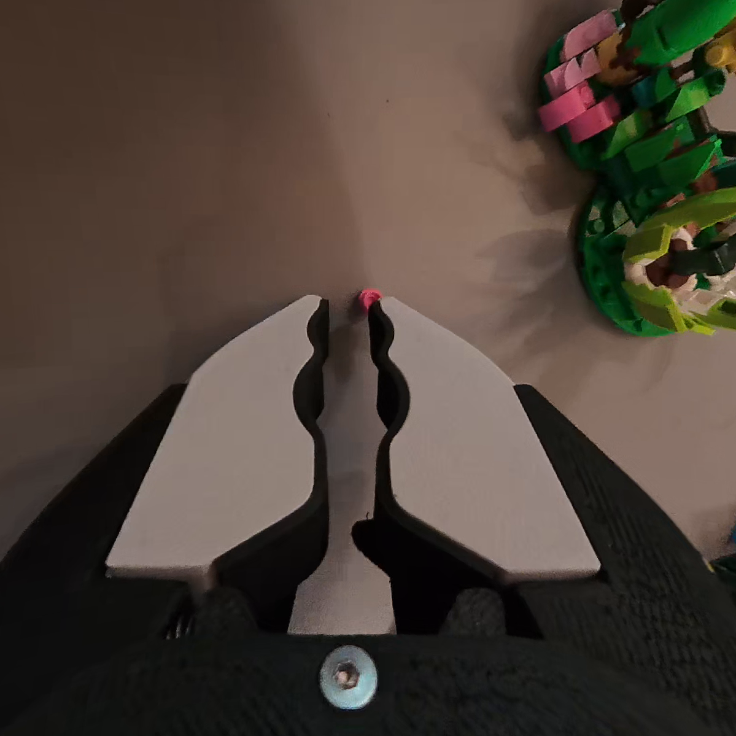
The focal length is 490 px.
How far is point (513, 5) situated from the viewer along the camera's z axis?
15.4 centimetres

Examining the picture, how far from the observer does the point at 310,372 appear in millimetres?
100

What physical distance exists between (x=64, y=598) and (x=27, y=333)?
90 mm

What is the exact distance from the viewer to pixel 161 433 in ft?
0.276

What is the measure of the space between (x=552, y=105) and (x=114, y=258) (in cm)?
13.8

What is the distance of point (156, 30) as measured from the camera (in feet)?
0.408

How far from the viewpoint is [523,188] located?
0.540 feet

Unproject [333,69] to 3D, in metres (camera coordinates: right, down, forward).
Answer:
(-0.011, -0.089, 0.140)

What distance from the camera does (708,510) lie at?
210 mm

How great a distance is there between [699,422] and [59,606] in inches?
8.65

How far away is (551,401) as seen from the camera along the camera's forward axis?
18.0 cm

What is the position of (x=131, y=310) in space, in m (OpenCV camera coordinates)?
(-0.065, -0.016, 0.132)

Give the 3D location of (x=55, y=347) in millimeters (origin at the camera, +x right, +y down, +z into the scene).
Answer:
(-83, -6, 128)

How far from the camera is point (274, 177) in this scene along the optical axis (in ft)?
0.457

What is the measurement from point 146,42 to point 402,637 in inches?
5.84

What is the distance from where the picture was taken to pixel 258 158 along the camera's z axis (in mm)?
137
